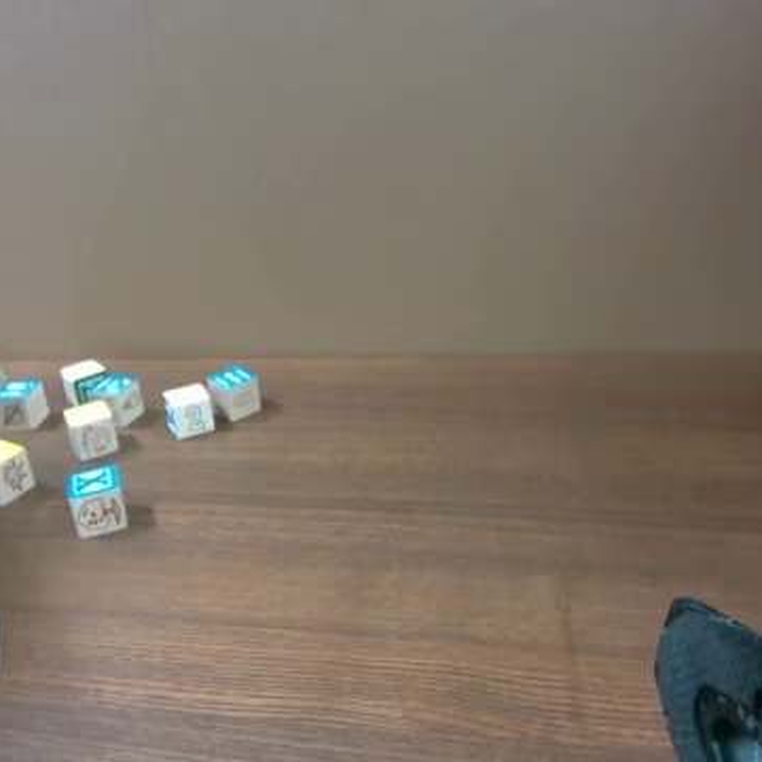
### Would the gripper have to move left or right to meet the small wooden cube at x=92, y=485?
left

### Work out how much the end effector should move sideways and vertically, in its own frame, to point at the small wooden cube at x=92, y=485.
14.6 centimeters to the left, then 16.1 centimeters down

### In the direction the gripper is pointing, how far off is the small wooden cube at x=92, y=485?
approx. 28.0 centimeters

